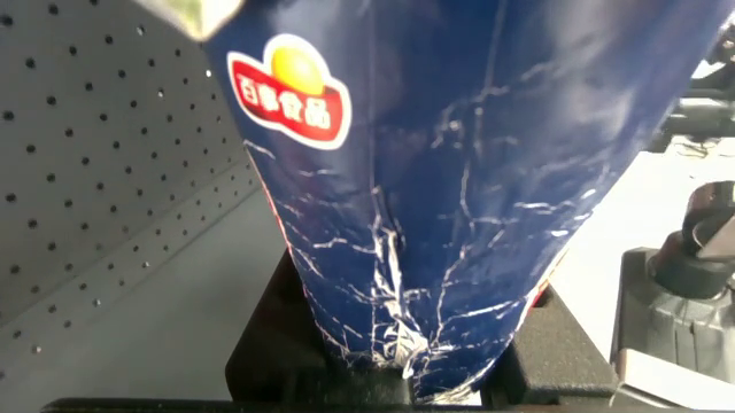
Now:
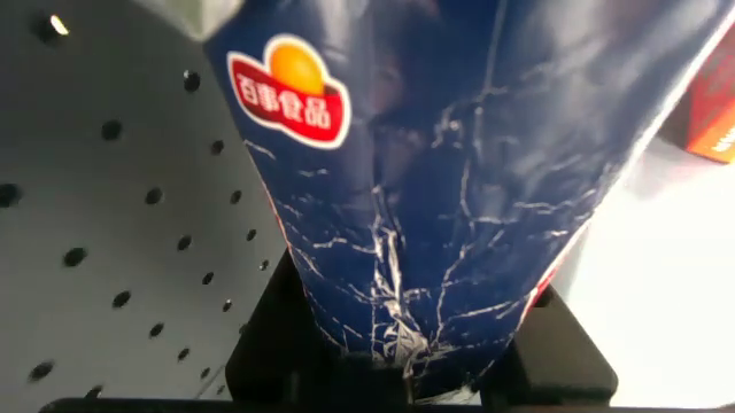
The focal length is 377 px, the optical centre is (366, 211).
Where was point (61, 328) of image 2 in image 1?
[95, 146]
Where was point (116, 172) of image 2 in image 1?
[122, 91]
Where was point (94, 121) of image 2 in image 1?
[117, 71]
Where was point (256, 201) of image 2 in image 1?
[179, 124]
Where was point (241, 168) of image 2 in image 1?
[172, 105]
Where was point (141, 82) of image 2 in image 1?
[133, 61]
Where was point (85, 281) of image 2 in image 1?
[106, 130]
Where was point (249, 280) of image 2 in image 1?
[176, 168]
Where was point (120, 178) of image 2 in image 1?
[122, 93]
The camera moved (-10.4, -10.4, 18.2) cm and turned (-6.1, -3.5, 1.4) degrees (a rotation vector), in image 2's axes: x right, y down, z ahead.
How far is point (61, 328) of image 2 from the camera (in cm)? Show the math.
In image 1: (95, 146)
Lens distortion: small
Without the rotation = (95, 146) rotated by (6.1, 3.5, -1.4) degrees = (121, 114)
Shift in y = 114 - 328 = -214 px
Pixels from centre = 114 - 211 = -97 px
Depth = (focal length * move down - pixels from centre * move ahead) / shift = (377 * (-10.4) - (-97) * 18.2) / (-214) = (-3920.8 - (-1765.4)) / (-214) = -2155.4 / (-214) = 10.1 cm
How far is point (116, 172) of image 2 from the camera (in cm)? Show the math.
In image 1: (122, 91)
Lens distortion: small
Without the rotation = (122, 91) rotated by (6.1, 3.5, -1.4) degrees = (142, 56)
Shift in y = 56 - 172 = -116 px
Pixels from centre = 56 - 211 = -155 px
Depth = (focal length * move down - pixels from centre * move ahead) / shift = (377 * (-10.4) - (-155) * 18.2) / (-116) = (-3920.8 - (-2821)) / (-116) = -1099.8 / (-116) = 9.5 cm
